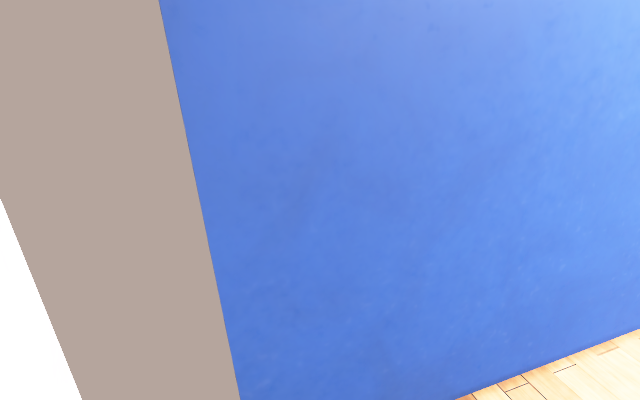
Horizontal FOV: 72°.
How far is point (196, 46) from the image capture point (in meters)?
1.022

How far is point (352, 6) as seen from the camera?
3.644ft

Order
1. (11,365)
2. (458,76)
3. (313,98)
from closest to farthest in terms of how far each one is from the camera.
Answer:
(11,365) < (313,98) < (458,76)

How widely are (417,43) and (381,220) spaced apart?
20.97 inches

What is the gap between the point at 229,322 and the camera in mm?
1329

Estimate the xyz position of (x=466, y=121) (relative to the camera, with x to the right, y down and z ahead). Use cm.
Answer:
(45.5, -24.4, 135.5)

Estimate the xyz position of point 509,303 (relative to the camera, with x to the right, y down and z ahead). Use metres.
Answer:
(0.755, 0.412, 1.740)

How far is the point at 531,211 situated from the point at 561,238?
23.0 cm

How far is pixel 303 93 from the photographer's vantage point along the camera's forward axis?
1.149m

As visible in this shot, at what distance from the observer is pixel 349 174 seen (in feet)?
4.211

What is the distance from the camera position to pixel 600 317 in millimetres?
1992

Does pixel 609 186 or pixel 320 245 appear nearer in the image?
pixel 320 245

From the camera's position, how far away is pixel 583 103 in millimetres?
1491

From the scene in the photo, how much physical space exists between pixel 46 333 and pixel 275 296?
2.028ft

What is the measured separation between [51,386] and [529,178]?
5.173 ft

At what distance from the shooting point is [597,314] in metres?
1.976

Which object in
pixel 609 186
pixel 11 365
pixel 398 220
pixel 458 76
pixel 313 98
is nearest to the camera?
pixel 11 365

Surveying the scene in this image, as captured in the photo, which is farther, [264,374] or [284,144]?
[264,374]

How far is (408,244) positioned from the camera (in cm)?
145.5

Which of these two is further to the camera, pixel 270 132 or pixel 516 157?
pixel 516 157

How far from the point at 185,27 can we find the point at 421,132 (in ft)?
2.348

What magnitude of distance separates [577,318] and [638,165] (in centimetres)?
70.6

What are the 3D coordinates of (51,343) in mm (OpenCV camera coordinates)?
(-718, 384, 1168)
